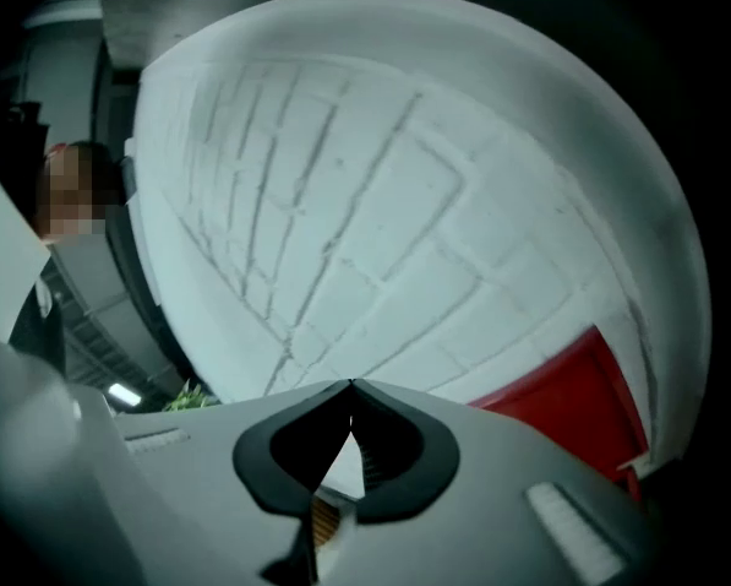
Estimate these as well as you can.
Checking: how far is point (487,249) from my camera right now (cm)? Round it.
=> approx. 13 cm
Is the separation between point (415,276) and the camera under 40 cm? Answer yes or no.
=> yes
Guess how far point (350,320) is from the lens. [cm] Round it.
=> approx. 22 cm
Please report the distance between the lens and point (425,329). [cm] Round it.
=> approx. 18 cm
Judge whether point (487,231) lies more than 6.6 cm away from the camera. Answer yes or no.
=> yes
